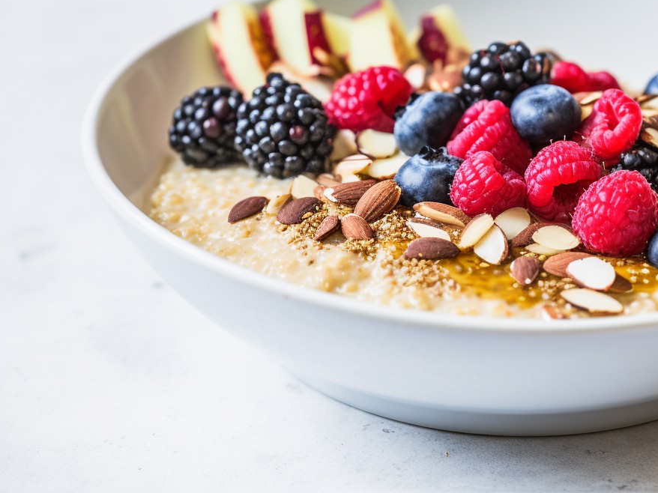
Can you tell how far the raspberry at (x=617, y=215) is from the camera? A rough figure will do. 0.31 m.
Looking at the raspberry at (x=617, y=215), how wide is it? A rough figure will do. 0.02 m.
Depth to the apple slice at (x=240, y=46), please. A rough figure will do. 0.40 m.
